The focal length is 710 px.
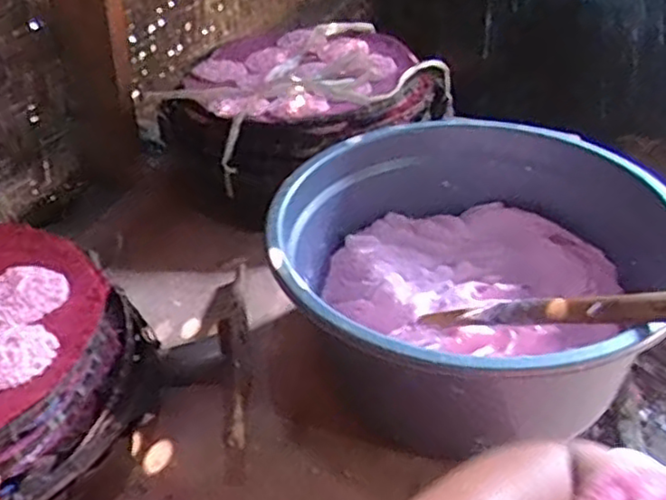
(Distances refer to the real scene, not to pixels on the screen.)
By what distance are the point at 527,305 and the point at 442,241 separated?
0.717ft

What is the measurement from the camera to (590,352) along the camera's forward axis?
0.553 metres

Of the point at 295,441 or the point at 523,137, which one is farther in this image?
the point at 523,137

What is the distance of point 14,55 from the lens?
3.422 feet

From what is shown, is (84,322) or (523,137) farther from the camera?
(523,137)

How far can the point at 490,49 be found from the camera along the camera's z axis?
206.1cm

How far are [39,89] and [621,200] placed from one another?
858 millimetres

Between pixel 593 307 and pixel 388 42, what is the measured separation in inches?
26.95

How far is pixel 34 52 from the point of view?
1076 millimetres

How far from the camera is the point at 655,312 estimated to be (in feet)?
1.857

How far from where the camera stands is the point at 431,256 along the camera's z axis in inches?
32.80

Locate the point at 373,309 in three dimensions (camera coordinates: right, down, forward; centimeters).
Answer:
(4.5, 6.6, 78.5)

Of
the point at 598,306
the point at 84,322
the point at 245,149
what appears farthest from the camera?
the point at 245,149

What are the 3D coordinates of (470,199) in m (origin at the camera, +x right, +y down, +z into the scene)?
(0.176, -0.064, 0.894)

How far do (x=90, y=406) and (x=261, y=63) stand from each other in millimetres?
643

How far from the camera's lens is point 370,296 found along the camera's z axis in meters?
0.794

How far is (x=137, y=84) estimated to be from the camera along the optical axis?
1.330 metres

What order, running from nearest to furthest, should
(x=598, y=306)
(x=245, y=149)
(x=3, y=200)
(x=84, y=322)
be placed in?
(x=598, y=306) → (x=84, y=322) → (x=245, y=149) → (x=3, y=200)

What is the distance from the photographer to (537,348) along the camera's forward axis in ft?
2.215

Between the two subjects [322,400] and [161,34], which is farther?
[161,34]

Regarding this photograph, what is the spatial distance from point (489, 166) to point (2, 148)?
2.337 ft

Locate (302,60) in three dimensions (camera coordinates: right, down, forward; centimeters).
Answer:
(-4.8, -30.5, 113.8)

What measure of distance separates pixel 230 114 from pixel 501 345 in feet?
1.650
